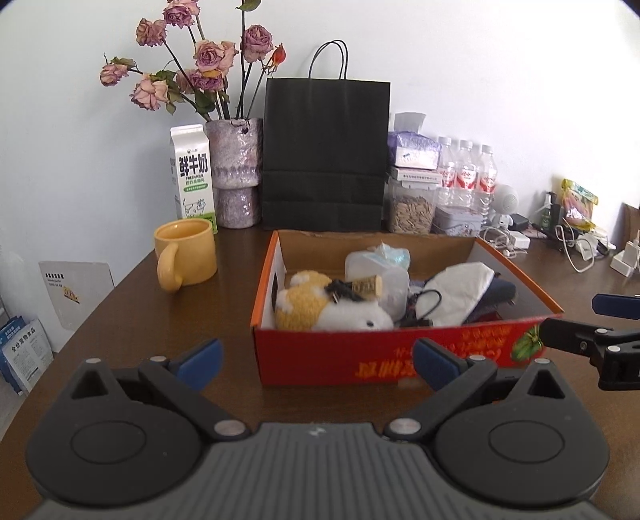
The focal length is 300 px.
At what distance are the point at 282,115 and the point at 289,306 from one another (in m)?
0.428

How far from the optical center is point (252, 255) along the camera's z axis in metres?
0.521

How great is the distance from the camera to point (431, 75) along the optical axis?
0.578 metres

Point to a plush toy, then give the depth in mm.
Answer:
[327,308], 289 mm

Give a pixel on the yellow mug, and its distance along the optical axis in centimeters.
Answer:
(186, 256), 39.5 centimeters

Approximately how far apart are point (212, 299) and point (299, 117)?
39.4cm

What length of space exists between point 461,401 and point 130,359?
0.330 metres

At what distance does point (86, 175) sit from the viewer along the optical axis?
0.668 meters

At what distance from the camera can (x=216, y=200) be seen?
0.635m

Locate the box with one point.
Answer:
(399, 356)

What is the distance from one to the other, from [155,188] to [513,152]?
984 millimetres

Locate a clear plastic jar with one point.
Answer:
[379,276]

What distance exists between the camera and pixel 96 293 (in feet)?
2.769

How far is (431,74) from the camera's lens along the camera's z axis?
0.576m

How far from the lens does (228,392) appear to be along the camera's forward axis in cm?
25.2

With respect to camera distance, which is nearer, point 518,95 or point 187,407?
point 187,407

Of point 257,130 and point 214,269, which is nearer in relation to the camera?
point 214,269

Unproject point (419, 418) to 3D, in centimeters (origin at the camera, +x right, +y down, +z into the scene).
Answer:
(2.4, 3.6, 6.2)

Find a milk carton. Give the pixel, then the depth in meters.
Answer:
(192,176), 0.531 meters

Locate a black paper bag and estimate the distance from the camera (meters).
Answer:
[325, 152], 0.573 meters

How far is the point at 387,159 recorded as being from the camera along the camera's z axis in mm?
581

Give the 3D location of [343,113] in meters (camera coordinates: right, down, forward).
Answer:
(0.050, -0.306, 0.540)

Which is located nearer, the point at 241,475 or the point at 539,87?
the point at 241,475
